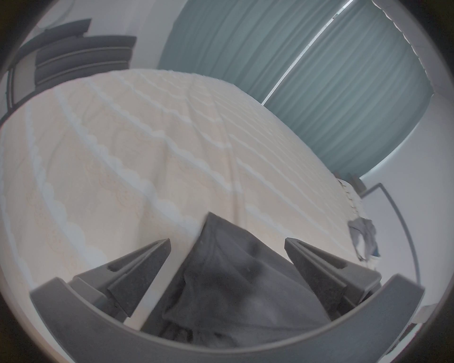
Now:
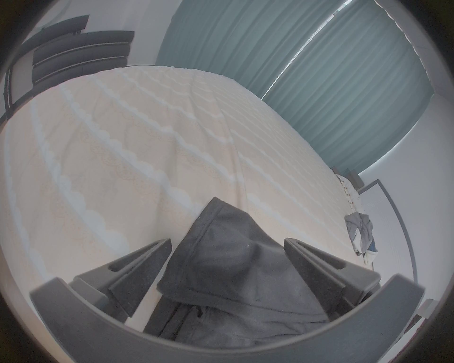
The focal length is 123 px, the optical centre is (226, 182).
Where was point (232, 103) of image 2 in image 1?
[232, 107]
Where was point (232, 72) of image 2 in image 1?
[233, 77]
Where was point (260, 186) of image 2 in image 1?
[261, 195]
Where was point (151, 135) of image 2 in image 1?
[141, 139]
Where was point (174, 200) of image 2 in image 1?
[161, 213]
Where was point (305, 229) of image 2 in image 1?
[309, 241]
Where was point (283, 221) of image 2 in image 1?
[286, 233]
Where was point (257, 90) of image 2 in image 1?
[257, 95]
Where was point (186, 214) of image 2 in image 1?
[174, 230]
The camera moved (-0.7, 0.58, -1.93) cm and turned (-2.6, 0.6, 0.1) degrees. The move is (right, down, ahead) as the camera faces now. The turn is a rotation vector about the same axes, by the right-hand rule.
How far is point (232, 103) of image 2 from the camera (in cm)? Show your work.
Same point in image 1: (232, 107)
Lens distortion: too large to triangulate
Depth ≈ 42.2 cm
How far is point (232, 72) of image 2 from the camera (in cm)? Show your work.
Same point in image 1: (233, 77)
Lens distortion: too large to triangulate
Depth ≈ 117.5 cm
